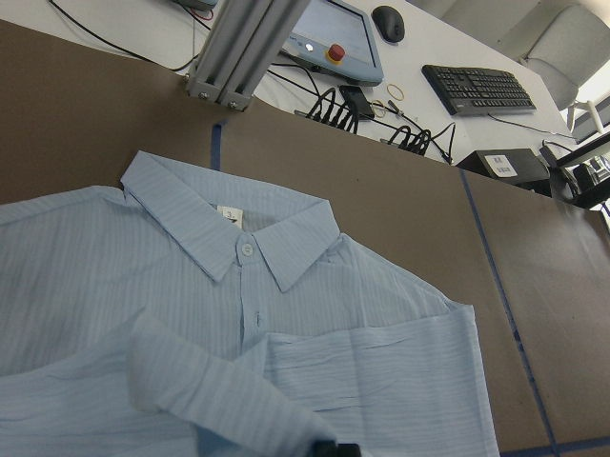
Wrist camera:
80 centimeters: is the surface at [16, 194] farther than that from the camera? no
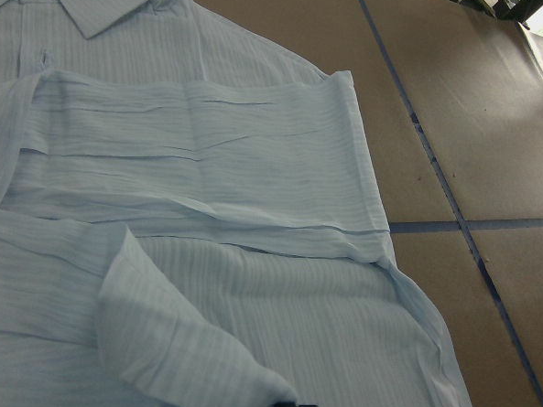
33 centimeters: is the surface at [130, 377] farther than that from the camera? no
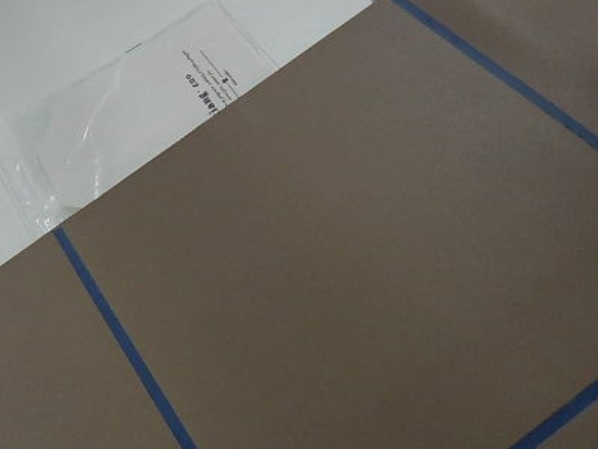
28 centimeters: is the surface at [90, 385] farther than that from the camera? yes
